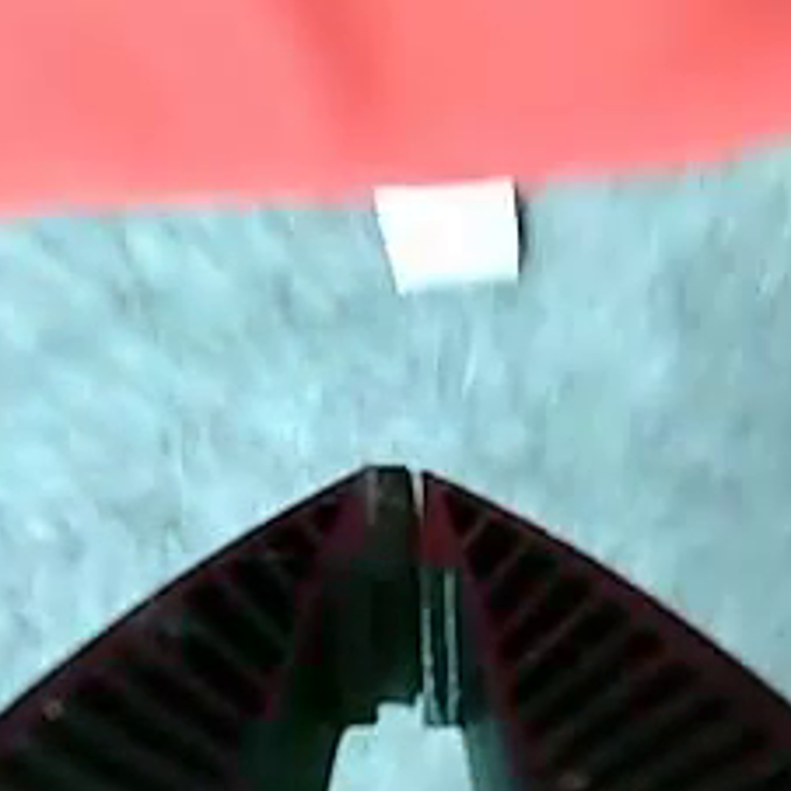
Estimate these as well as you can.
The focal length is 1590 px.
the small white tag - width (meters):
0.016
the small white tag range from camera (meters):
0.176
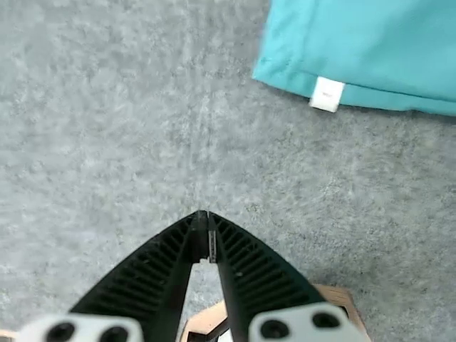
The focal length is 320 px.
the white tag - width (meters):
0.015
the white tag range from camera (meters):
0.181
